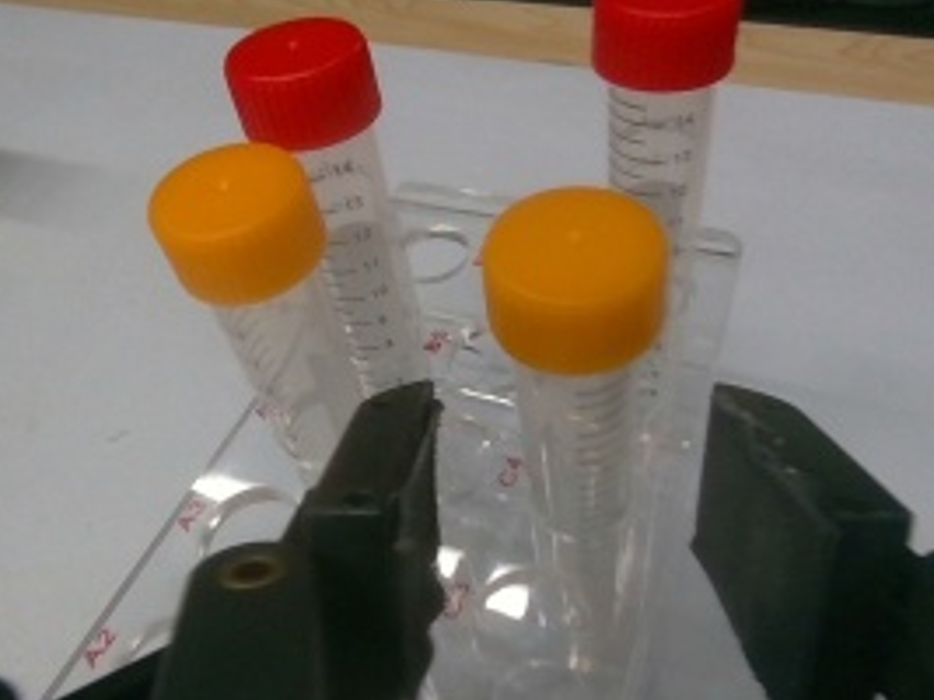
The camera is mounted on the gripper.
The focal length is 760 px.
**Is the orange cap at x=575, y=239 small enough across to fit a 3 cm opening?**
yes

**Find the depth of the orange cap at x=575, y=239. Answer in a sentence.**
The distance from the camera to the orange cap at x=575, y=239 is 8.2 cm.

